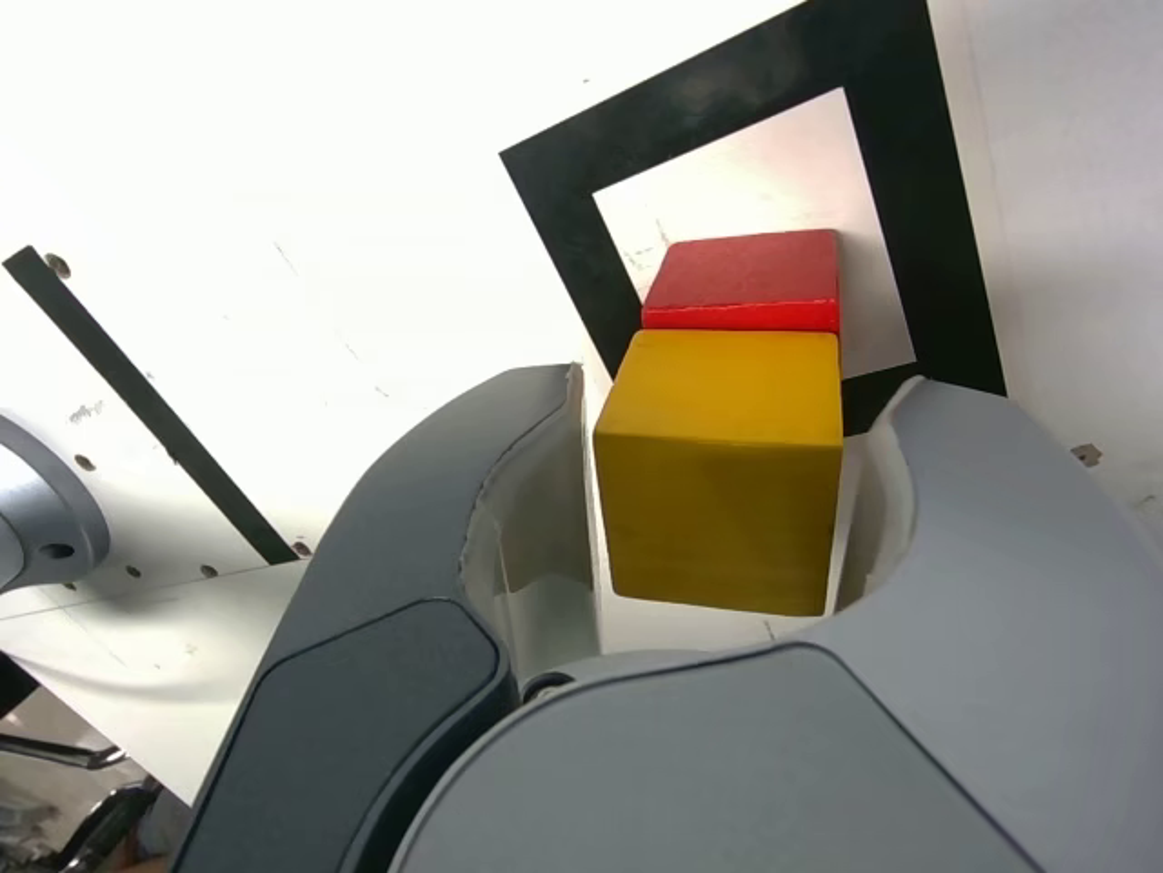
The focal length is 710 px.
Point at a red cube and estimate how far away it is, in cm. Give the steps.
Pixel: (765, 280)
Edges: (655, 281), (838, 281)
Size in the image = 838 - 655 = 183 px
Physical size ≈ 3.9 cm
Depth = focal length · physical size / size in the image = 710 · 3.9 / 183 = 15.1 cm
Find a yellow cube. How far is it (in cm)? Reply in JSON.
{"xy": [720, 431], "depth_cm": 11.5}
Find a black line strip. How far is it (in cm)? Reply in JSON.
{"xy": [26, 264], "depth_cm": 24.5}
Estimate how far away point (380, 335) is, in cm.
22.1
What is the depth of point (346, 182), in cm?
19.4
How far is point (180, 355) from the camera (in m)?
0.25
